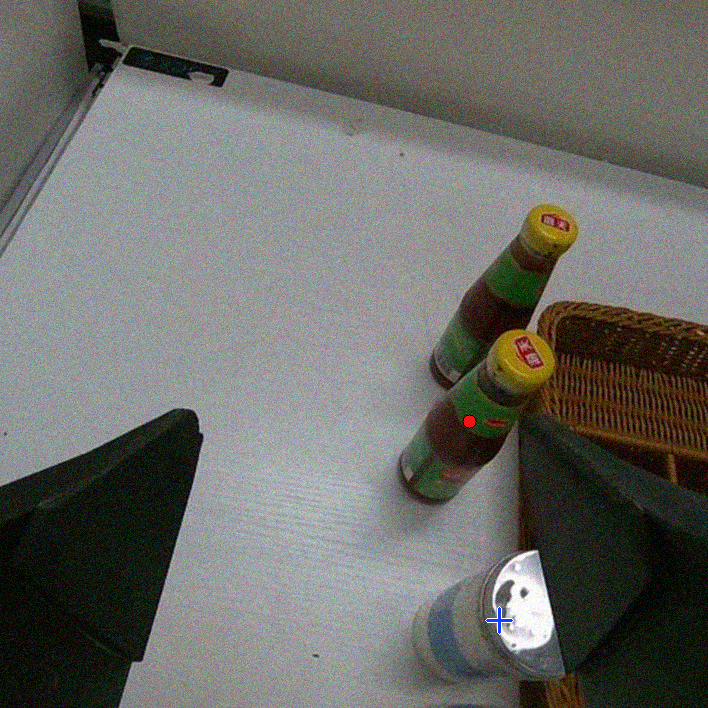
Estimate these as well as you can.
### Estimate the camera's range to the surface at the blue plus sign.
10.8 inches

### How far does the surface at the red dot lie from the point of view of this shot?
13.4 inches

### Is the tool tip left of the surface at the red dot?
yes

